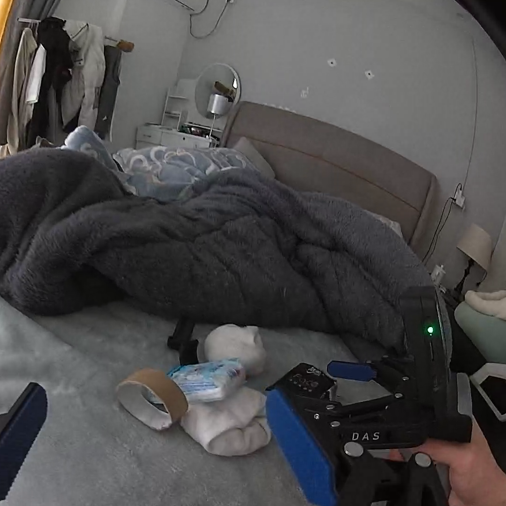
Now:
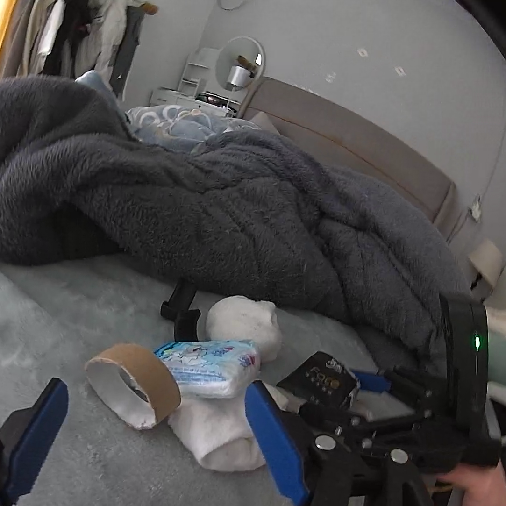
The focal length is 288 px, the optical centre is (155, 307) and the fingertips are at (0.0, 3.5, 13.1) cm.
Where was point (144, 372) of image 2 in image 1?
[160, 388]
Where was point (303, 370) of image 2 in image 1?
[287, 377]
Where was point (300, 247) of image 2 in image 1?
[279, 275]
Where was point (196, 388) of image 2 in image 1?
[197, 395]
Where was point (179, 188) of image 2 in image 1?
[173, 240]
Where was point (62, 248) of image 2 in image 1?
[82, 298]
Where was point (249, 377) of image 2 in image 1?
[236, 384]
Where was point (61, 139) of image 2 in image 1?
[74, 211]
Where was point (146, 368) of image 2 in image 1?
[161, 385]
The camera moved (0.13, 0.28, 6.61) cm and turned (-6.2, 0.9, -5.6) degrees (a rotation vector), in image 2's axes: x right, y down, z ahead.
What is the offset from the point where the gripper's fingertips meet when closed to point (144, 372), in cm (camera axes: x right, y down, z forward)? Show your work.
Same point in image 1: (160, 388)
Lens distortion: too large to triangulate
Estimated depth ≈ 14.3 cm
Right of the camera = (x - centre x) · depth / focal length = (144 - 155) · 14.3 / 288 = -0.5 cm
Down from the camera = (y - centre y) · depth / focal length = (372 - 307) · 14.3 / 288 = 3.2 cm
From the fingertips = (right, down, depth) - fingertips = (-0.5, 3.2, 14.3) - (0.0, 3.5, 13.1) = (-0.5, -0.3, 1.2) cm
Between the fingers? maybe
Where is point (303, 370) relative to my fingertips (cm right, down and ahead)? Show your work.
Same point in image 1: (287, 377)
Lens distortion: too large to triangulate
Estimated depth ≈ 21.6 cm
Right of the camera ≈ 12.5 cm
Down from the camera ≈ 5.3 cm
From the fingertips = (right, down, depth) - fingertips = (12.5, 5.3, 21.6) - (0.0, 3.5, 13.1) = (12.5, 1.8, 8.5) cm
Between the fingers? no
